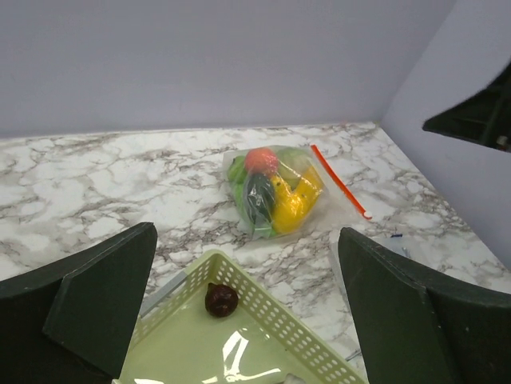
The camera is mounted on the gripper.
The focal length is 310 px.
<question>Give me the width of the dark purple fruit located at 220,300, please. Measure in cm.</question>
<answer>4.9 cm wide.</answer>
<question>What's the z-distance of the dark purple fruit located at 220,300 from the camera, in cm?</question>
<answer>I'd say 46.7 cm.</answer>
